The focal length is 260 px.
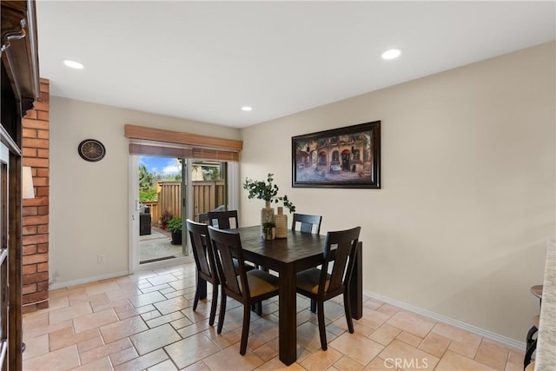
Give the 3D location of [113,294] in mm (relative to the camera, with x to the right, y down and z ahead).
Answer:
(-1952, 1298, 3109)

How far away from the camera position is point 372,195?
3092 mm

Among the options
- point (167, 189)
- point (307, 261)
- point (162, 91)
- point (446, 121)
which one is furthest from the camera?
point (167, 189)

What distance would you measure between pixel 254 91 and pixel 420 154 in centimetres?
197

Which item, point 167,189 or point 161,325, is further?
point 167,189

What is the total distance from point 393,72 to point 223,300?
267cm

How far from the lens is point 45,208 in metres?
2.85

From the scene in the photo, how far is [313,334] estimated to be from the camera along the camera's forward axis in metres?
2.34

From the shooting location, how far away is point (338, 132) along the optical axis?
134 inches

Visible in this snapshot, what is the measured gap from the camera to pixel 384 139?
298 centimetres

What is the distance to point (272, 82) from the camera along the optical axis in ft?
9.34

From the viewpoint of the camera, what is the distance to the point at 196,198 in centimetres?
466

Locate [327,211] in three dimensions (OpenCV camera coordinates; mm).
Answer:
(681, 355, 3574)

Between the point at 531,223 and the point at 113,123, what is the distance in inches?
187

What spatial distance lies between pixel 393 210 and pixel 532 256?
3.77 ft

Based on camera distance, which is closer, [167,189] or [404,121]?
[404,121]

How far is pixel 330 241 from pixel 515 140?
1.76 m

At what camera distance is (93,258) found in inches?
139

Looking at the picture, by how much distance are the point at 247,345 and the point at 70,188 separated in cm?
298

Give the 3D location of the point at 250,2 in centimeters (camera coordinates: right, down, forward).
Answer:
(-17, -112, 160)

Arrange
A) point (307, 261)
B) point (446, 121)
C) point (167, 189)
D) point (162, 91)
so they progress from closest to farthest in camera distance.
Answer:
1. point (307, 261)
2. point (446, 121)
3. point (162, 91)
4. point (167, 189)

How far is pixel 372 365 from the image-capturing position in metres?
1.93
